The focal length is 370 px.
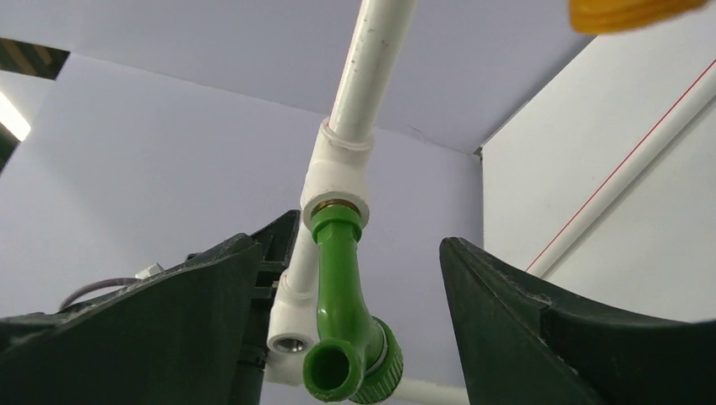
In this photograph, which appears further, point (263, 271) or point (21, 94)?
point (21, 94)

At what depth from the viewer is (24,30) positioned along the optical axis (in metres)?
0.72

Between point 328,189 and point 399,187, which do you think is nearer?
point 328,189

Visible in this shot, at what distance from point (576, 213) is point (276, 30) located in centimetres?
56.9

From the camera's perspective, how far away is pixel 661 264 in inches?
15.18

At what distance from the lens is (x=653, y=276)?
390mm

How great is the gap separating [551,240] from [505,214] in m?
0.19

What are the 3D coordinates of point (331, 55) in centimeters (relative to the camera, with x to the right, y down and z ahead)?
(-4.5, -27.6, 68.9)

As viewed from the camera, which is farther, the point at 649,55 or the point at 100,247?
the point at 100,247

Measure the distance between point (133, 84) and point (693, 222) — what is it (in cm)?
94.5

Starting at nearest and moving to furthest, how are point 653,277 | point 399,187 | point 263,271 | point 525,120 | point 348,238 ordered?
point 348,238, point 263,271, point 653,277, point 525,120, point 399,187

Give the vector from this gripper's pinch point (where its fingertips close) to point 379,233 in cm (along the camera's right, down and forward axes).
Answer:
(5.4, 5.0, 61.9)

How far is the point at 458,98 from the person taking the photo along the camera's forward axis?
2.470 ft

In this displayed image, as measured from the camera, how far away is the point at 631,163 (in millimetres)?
426

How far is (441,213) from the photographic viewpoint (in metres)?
0.83

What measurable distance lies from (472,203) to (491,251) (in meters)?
0.17

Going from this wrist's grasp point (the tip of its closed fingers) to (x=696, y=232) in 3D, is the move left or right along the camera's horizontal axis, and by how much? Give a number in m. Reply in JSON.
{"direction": "right", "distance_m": 0.344}

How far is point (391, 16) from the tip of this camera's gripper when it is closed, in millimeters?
103

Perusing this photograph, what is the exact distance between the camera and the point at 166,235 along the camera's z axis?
2.162ft

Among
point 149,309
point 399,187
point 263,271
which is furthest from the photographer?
point 399,187

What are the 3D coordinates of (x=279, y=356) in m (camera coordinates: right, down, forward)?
(-0.073, 0.151, 0.352)

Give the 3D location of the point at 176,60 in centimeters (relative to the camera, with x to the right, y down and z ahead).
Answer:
(-36.9, -29.1, 74.9)

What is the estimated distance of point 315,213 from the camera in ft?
0.65

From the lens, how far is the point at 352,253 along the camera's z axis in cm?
17.8

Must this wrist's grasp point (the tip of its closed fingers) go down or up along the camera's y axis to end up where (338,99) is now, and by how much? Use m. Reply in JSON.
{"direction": "up", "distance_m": 0.072}

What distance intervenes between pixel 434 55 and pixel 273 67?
0.32m

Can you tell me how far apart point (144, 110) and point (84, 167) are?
162 millimetres
